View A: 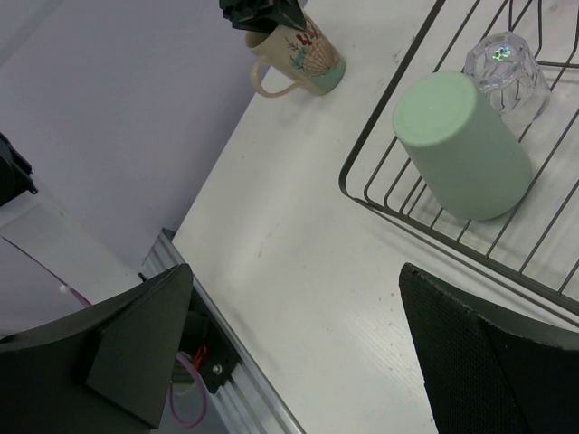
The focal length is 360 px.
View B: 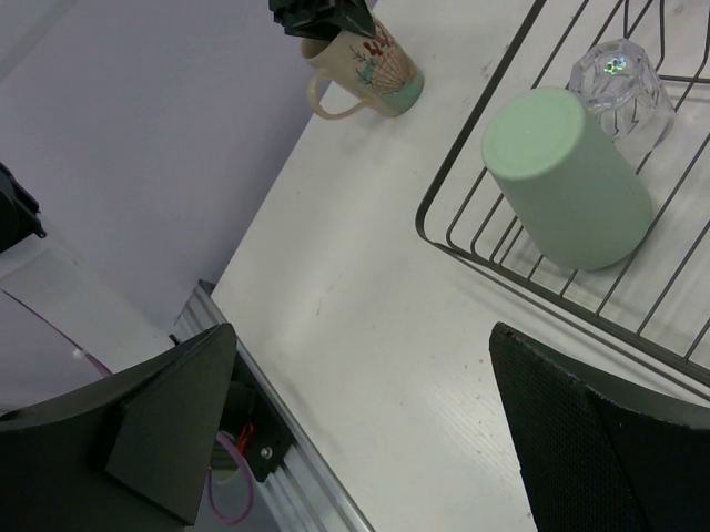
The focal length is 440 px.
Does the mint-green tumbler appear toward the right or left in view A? Right
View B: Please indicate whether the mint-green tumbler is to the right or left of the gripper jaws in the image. Right
